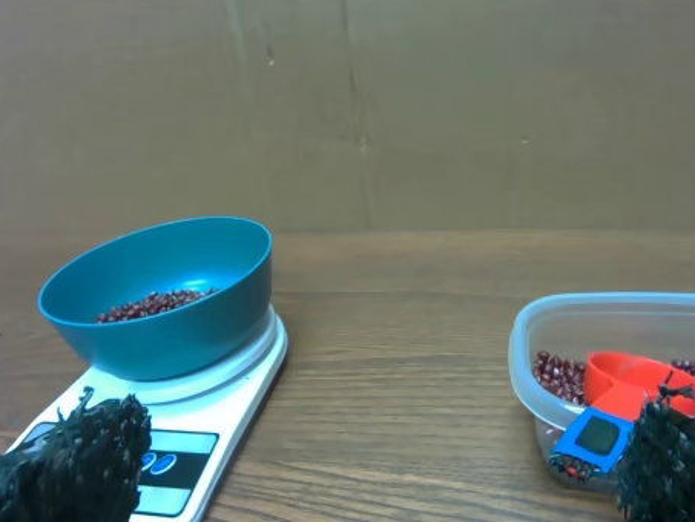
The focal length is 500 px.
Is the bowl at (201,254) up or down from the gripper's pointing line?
down
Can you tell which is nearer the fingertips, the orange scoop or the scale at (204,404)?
orange scoop
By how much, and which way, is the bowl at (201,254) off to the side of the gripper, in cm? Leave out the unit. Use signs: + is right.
-17.9
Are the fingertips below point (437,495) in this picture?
no
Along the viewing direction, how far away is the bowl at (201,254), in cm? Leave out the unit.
45.8
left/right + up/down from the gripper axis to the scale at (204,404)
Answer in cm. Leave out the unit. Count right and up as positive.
(-13.4, -17.6)
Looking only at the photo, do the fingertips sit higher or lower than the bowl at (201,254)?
lower
